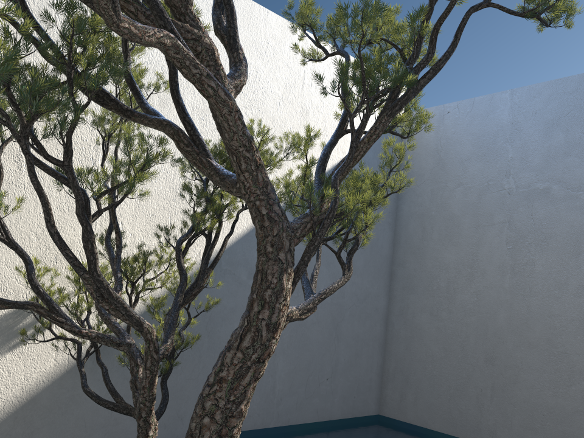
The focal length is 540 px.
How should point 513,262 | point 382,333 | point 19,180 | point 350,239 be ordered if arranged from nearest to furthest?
point 350,239, point 19,180, point 513,262, point 382,333

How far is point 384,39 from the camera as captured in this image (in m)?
1.95

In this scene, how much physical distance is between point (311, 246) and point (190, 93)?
213cm

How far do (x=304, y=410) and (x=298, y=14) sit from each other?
9.55ft

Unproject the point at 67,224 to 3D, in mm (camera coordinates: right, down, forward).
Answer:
(-1225, 33, 2959)

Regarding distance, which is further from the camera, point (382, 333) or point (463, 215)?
point (382, 333)

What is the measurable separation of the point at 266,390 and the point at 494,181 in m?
2.39

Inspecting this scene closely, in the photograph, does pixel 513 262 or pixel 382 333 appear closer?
pixel 513 262

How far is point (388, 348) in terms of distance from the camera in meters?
4.72

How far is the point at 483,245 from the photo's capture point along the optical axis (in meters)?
4.23

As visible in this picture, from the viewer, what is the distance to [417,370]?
446 centimetres

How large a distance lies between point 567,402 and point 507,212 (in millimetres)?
1434

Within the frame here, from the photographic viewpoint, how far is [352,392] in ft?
14.6

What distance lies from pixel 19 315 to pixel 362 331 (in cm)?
274

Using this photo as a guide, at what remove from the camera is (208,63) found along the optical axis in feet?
5.57

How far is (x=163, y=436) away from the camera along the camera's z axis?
3268 millimetres

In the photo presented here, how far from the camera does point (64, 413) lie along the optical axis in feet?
9.46

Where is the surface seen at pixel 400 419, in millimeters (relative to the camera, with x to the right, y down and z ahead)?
(933, 1719, 4495)

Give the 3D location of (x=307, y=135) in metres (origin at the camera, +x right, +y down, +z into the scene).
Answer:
(0.07, -0.37, 2.43)

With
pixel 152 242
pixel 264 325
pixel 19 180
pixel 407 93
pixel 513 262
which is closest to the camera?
pixel 264 325

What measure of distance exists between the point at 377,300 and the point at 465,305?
30.8 inches

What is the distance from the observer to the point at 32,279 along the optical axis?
6.53 ft

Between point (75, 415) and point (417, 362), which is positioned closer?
point (75, 415)
